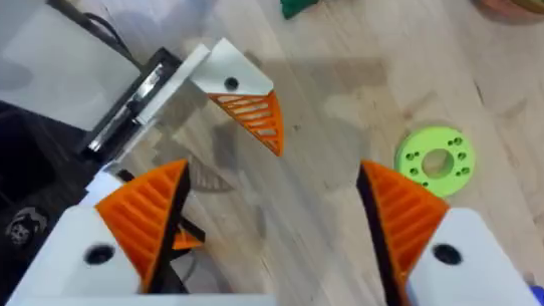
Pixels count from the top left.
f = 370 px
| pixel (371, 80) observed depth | 45.0 cm. |
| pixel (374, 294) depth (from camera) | 52.7 cm. |
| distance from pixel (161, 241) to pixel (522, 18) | 48.6 cm. |
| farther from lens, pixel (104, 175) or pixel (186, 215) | Pixel (186, 215). |
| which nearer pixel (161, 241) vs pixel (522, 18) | Pixel (161, 241). |
